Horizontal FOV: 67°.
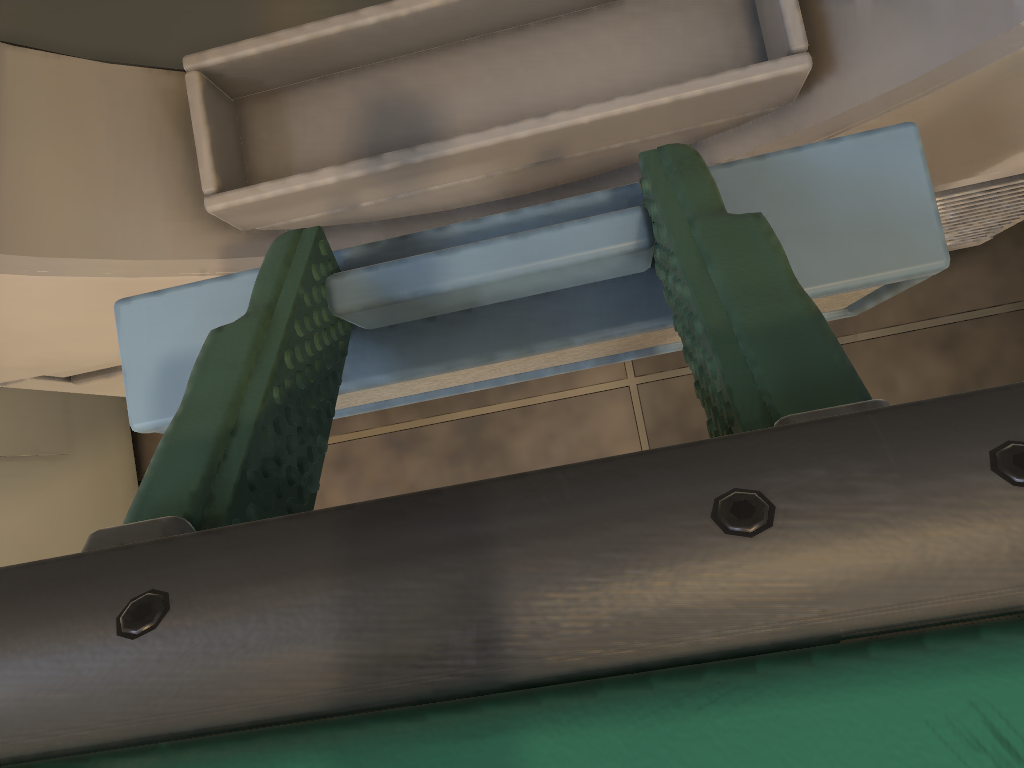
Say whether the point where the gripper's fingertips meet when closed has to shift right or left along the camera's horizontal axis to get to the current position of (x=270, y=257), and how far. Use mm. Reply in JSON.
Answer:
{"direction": "left", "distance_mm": 39}

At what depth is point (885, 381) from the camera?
22.33 inches

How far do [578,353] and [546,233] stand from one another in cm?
5.6

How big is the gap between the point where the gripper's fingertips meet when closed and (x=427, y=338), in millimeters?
25

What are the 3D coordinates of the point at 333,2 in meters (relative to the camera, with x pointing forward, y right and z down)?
(0.351, -0.081, -0.173)

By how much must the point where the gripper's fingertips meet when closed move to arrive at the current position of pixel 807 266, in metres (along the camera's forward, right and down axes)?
(-0.001, 0.061, 0.006)

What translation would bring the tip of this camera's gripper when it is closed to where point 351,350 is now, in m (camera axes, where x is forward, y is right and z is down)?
(0.010, -0.029, 0.022)

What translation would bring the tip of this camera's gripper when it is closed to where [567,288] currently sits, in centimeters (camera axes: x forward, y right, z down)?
(0.5, 1.6, 1.0)

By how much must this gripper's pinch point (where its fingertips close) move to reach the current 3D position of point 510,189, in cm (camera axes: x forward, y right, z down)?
(14.2, 0.4, -4.4)

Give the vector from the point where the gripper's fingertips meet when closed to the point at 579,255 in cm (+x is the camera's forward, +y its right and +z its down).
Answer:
(-1.5, 1.6, 0.7)

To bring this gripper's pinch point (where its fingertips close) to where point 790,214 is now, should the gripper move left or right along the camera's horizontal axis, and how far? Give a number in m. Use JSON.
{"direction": "right", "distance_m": 0.059}

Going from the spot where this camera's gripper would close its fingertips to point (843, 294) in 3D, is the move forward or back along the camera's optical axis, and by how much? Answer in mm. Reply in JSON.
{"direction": "forward", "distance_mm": 20}

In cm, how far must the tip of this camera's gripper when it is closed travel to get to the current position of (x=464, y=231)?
1.1

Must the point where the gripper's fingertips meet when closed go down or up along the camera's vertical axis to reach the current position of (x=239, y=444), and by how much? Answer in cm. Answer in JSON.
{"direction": "down", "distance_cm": 3.7}

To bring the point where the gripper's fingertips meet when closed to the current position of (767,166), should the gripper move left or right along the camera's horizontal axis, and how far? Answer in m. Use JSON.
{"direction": "right", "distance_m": 0.054}

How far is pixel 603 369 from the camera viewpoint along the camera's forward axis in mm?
596

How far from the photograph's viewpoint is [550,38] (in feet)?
0.90

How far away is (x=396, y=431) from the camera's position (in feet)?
2.02

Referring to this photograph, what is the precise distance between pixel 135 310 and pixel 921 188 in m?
0.16

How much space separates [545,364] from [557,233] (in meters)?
0.07
